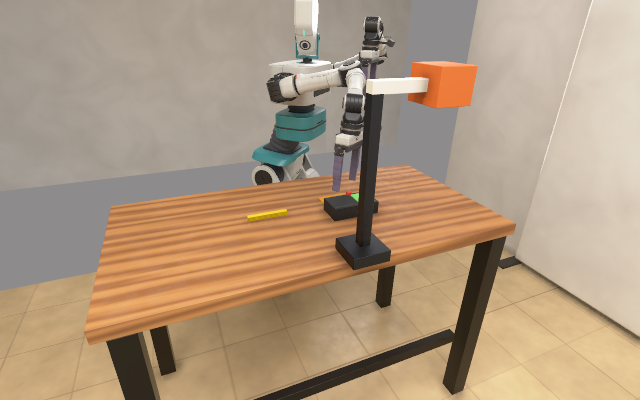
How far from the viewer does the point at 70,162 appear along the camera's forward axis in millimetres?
3256

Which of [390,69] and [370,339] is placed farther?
[390,69]

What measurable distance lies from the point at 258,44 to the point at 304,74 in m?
2.28

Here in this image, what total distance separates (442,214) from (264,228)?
58.9 cm

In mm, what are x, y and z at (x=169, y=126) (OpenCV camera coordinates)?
(-1456, -711, 3462)

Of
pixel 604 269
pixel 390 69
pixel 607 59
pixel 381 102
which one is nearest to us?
pixel 381 102

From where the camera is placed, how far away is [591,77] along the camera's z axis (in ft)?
5.67

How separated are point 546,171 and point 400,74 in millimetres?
2601

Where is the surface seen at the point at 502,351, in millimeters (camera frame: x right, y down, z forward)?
(845, 701, 1656)

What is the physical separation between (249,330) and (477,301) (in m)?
1.06

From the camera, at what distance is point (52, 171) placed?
10.593ft

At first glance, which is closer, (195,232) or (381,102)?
(381,102)

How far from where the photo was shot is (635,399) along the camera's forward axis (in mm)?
1449

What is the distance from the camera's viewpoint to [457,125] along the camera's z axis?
2.66 meters

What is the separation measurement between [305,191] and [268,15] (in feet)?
8.94

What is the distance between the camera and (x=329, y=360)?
1595mm

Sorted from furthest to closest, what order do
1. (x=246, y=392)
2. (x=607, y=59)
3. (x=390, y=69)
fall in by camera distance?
1. (x=390, y=69)
2. (x=607, y=59)
3. (x=246, y=392)

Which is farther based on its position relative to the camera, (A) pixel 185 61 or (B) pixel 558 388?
(A) pixel 185 61

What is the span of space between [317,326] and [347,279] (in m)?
0.41

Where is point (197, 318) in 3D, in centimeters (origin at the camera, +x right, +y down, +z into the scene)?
(-62.0, 60.0, 181.1)

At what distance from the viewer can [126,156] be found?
342.0 centimetres

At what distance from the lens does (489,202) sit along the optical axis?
2.49 metres

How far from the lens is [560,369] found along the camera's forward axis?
1573mm
